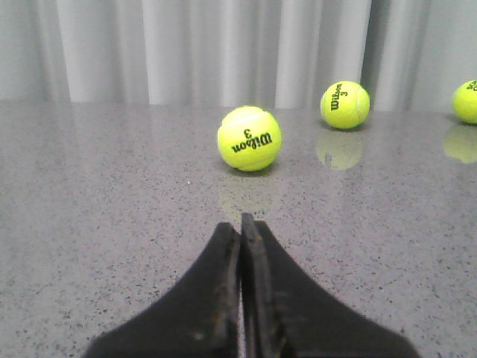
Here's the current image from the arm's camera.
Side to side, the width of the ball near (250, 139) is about 6.7 cm.
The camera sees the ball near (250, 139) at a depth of 36.4 cm.
